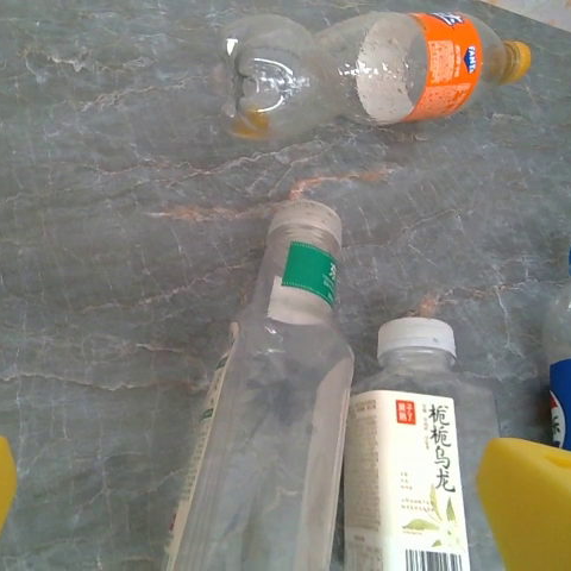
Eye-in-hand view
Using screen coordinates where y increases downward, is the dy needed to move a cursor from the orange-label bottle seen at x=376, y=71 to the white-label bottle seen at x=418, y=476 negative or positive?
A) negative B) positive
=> B
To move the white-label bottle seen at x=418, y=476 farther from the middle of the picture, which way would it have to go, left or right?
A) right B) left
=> A
